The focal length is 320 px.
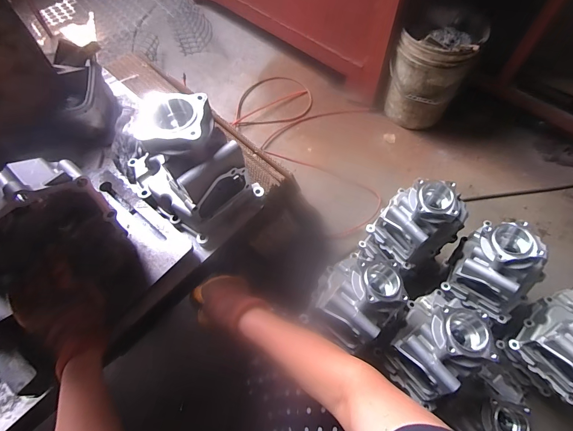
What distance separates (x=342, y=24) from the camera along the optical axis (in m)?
1.304

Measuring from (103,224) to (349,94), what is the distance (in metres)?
1.236

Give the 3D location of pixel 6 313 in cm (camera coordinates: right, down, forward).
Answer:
(-38.5, 13.4, 43.8)

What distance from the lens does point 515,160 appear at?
132.0 centimetres

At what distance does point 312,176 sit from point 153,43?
1.088 m

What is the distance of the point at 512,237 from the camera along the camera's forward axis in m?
0.666

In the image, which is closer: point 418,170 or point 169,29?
point 418,170

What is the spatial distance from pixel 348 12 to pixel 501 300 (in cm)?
116.2

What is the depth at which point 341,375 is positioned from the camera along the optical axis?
1.353 feet

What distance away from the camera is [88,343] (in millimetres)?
430

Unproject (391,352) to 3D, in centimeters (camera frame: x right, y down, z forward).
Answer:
(23.2, 30.2, 69.7)

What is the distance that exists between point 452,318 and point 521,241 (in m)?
0.246

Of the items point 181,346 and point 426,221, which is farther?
point 181,346

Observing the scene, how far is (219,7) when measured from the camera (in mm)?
1712

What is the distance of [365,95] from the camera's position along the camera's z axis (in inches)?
54.07

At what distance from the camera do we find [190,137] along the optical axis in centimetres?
44.2

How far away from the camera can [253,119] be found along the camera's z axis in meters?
1.418

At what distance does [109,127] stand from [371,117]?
40.98 inches

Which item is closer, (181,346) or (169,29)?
(181,346)

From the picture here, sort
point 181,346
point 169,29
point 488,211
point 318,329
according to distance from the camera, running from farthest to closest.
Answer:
point 169,29
point 488,211
point 181,346
point 318,329

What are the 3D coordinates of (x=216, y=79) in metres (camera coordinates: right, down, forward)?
(-0.344, -0.671, 1.558)

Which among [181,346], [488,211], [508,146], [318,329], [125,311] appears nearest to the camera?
[125,311]

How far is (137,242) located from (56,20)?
5.182 ft
